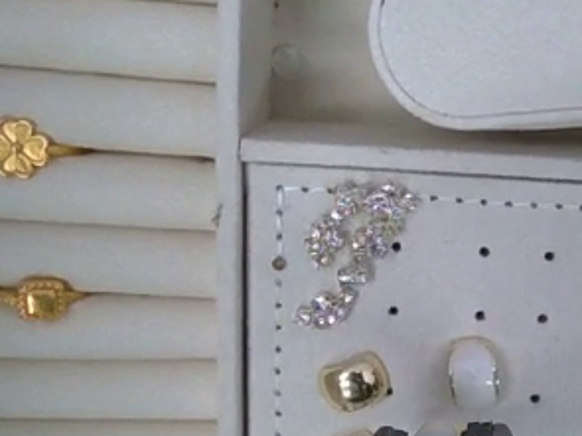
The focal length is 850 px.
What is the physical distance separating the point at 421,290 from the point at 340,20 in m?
0.059

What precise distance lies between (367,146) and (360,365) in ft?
0.134

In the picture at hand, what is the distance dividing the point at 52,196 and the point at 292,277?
0.045 metres

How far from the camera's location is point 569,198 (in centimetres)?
14.8

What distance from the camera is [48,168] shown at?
0.543ft

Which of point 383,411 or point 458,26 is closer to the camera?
point 458,26

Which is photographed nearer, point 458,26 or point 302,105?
point 458,26

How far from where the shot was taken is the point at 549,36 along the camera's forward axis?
13.4cm

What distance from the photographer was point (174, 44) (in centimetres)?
15.8

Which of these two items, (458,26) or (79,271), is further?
(79,271)

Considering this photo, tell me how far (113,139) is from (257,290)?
37 mm

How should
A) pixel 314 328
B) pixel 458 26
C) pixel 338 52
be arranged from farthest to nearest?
1. pixel 338 52
2. pixel 314 328
3. pixel 458 26

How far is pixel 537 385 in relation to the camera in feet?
0.510

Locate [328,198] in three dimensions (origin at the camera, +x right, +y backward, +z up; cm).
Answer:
(0.7, -15.4, 0.3)

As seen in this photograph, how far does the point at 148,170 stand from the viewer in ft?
0.537

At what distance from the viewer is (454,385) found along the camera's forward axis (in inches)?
6.14

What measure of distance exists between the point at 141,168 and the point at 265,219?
0.025 meters

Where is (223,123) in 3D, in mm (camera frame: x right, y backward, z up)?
(-10, -151, 16)

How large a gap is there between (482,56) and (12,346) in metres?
0.102

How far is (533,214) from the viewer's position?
0.490ft

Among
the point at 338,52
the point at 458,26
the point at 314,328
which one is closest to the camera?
the point at 458,26

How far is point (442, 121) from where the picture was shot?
13.9cm

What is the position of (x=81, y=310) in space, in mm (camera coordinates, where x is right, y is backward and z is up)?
(-38, -171, -18)
